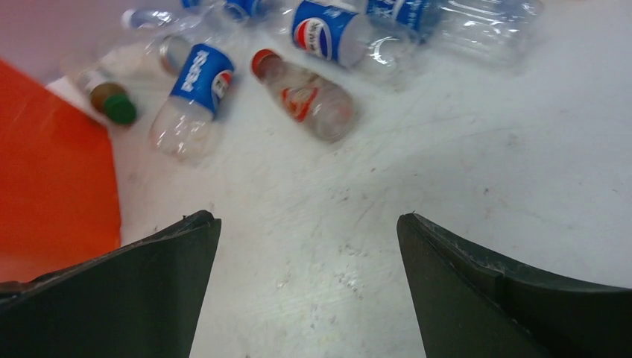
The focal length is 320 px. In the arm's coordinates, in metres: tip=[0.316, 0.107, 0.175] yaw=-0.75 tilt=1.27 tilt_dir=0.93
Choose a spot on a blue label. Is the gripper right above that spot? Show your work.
Blue label: at (203, 82)
Where the gripper would land: (368, 262)
Error right in the picture ≈ -0.175 m
Error up in the picture ≈ 0.209 m
Picture right, in the arm's axes = (cos(yaw), sin(yaw)) = (cos(-0.75), sin(-0.75)) = (0.732, -0.682)
Picture up, in the arm's axes = (-sin(yaw), cos(yaw)) = (0.682, 0.732)
Move = error right * picture right + error up * picture up = -0.175 * (0.732, -0.682) + 0.209 * (0.682, 0.732) = (0.014, 0.272) m
Goal = tip + move = (0.316, 0.107) + (0.014, 0.272) = (0.330, 0.379) m
Length of the move = sqrt(0.014^2 + 0.272^2) = 0.272 m
Lined up (within 0.02 m)? 0.272 >= 0.02, so no
